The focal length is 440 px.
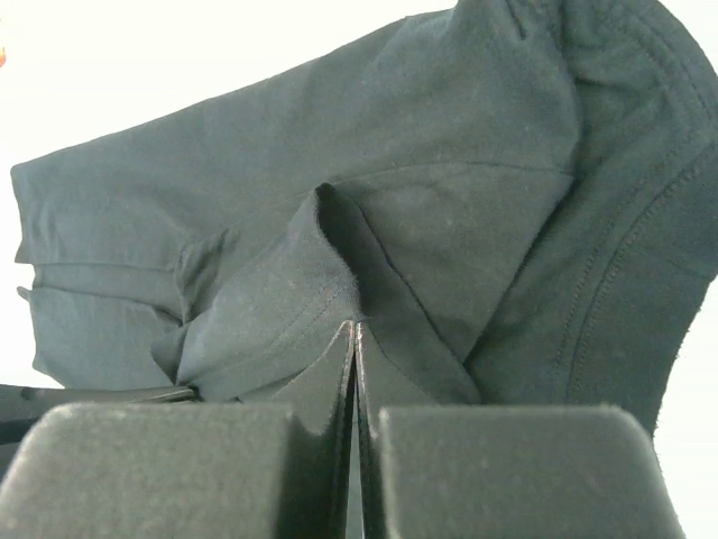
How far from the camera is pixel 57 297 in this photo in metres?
0.481

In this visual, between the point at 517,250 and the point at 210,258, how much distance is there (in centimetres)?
19.2

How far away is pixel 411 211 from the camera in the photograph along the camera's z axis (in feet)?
0.606

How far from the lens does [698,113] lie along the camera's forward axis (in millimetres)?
121

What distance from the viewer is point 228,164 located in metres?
0.260

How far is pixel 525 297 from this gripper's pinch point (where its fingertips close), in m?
0.063

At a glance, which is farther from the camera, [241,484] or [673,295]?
[673,295]

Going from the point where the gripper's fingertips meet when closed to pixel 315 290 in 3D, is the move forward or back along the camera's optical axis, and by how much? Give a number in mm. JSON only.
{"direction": "forward", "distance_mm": 34}

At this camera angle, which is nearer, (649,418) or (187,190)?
(649,418)

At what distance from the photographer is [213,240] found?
27.5cm

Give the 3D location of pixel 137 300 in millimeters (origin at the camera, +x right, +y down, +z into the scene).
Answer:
(-183, 21, 361)

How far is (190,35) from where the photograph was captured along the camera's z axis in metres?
0.272

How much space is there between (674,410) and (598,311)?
1.39 inches

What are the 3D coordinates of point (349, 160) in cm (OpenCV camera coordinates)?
(-0.5, -5.2, 20.2)

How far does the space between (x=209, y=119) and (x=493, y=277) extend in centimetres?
19.9

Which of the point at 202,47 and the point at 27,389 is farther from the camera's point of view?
the point at 202,47

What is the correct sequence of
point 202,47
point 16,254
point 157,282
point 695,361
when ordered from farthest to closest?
1. point 16,254
2. point 157,282
3. point 202,47
4. point 695,361

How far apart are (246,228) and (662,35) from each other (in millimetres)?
206

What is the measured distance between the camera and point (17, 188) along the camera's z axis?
1.674ft

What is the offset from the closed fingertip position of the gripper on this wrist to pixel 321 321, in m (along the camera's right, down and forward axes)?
(-0.014, 0.000, 0.033)

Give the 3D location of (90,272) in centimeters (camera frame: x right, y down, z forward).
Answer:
(-25.8, -0.2, 42.0)

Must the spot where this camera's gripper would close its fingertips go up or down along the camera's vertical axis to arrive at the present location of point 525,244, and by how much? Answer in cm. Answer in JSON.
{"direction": "up", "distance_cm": 3.0}

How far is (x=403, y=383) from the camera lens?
93 mm

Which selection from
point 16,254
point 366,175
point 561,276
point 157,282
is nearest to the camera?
point 561,276

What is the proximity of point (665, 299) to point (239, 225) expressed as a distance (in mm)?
211

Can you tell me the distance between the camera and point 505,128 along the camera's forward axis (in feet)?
0.510

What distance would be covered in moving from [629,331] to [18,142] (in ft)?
2.120
